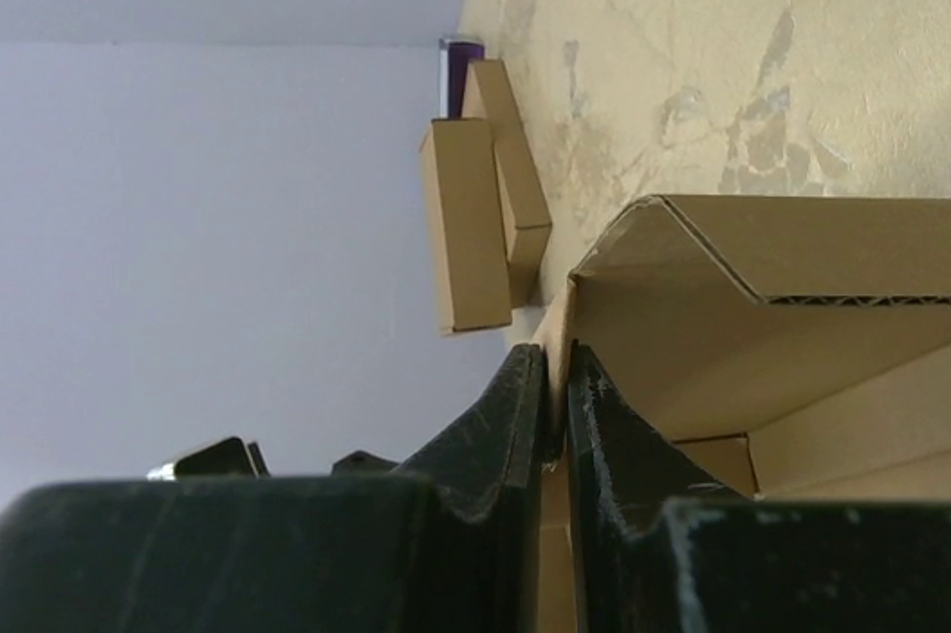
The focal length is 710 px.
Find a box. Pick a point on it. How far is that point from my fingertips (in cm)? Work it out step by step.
Where the fingertips would meet: pixel (556, 361), depth ≈ 14.9 cm
Box: pixel (462, 202), depth ≈ 59.7 cm
Ahead = object depth − fingertip depth = 59.7 − 14.9 = 44.8 cm
Right of the fingertips ≈ -8.3 cm
Down from the fingertips ≈ -7.9 cm
Total distance = √(ahead² + right² + down²) = √(44.8² + (-8.3)² + (-7.9)²) = 46.2 cm
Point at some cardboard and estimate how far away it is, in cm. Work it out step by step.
Location: (489, 101)
Edge pixels: (481, 62), (536, 280)
Apparent size = √((536 − 481)² + (280 − 62)²) = 225 px
Actual size ≈ 21.3 cm
Distance = focal length × actual size / apparent size = 710 × 21.3 / 225 = 67.2 cm
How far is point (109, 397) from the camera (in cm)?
70.3
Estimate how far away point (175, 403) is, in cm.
71.8
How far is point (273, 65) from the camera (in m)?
0.835
